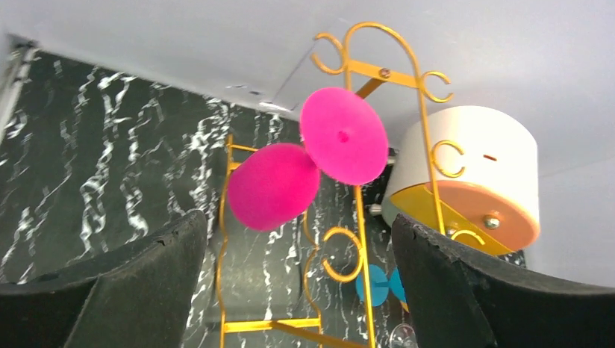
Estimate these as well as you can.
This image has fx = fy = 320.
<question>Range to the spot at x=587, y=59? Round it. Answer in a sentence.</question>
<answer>From the lens, the spot at x=587, y=59 is about 19 inches away.</answer>
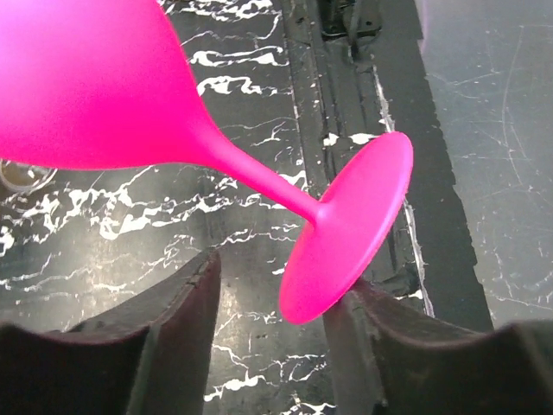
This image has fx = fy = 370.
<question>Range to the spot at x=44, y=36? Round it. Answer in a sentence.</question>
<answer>From the lens, the spot at x=44, y=36 is about 3 inches away.</answer>
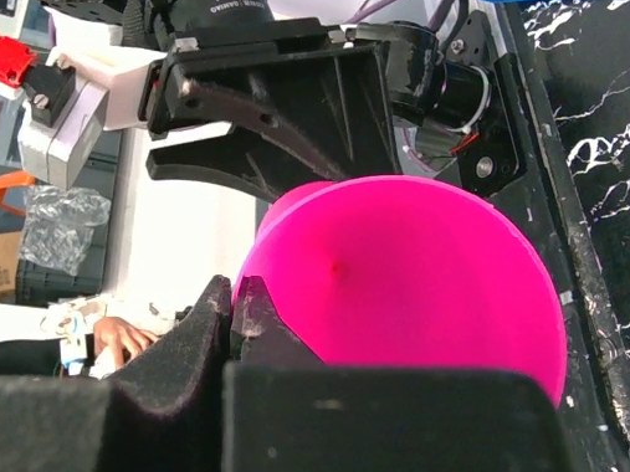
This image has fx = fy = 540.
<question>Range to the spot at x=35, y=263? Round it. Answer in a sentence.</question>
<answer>From the lens, the spot at x=35, y=263 is about 83 inches away.</answer>
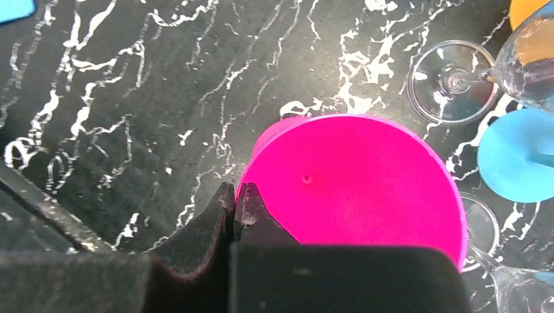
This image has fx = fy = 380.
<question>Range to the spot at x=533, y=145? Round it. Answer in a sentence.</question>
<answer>From the lens, the spot at x=533, y=145 is about 12 inches away.</answer>
